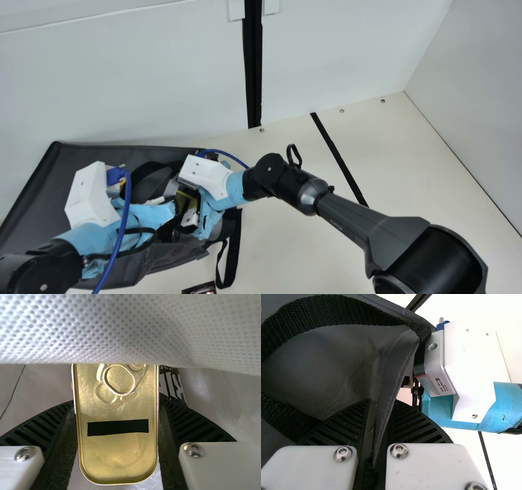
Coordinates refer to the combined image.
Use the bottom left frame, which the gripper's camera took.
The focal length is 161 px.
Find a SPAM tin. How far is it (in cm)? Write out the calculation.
Position in the image: (118, 453)
Edge pixels: (77, 424), (156, 424)
Size in pixels = 156 - 77 = 79 px
Actual size ≈ 5.2 cm
Depth = focal length × actual size / size in pixels = 161 × 5.2 / 79 = 10.6 cm
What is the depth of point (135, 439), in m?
0.106
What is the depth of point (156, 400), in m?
0.105
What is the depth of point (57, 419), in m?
0.093
